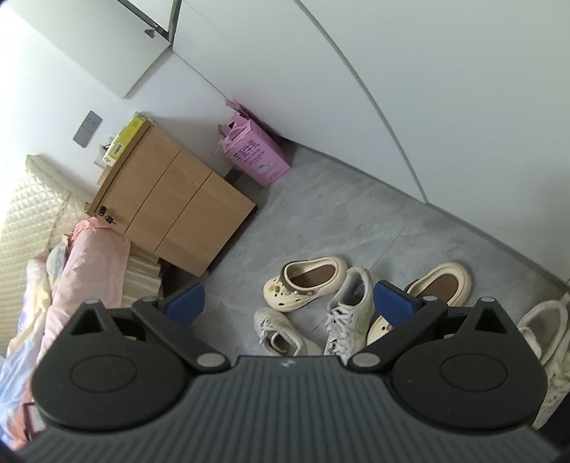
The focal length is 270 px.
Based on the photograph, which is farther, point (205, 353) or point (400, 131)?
point (400, 131)

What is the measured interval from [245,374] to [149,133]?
84.9cm

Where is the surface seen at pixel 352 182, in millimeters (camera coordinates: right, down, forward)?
(207, -136, 852)

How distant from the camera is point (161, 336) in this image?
6.5cm

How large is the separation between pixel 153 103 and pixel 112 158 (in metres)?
0.418

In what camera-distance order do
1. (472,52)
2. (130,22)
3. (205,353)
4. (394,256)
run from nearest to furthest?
(205,353)
(472,52)
(394,256)
(130,22)

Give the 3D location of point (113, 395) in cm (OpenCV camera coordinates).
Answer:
(-3.7, 3.6, 3.8)

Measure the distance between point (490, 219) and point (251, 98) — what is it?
0.754 m

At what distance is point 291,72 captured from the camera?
43.9 cm

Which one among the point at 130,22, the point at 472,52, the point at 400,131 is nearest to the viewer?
the point at 472,52

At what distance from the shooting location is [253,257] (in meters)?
0.958

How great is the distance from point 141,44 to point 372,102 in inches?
43.29

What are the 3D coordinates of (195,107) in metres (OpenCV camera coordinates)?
(-0.423, -0.525, 1.059)

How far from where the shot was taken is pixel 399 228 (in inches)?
25.68

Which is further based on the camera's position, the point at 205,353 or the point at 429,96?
the point at 429,96

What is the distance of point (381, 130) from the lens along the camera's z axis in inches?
15.60

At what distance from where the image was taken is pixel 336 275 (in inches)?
26.07

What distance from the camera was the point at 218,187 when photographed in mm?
895

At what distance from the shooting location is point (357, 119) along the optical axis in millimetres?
429

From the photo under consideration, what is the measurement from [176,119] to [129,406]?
1.237m

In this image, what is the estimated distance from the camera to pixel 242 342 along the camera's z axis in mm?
769

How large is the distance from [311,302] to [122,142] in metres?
0.768
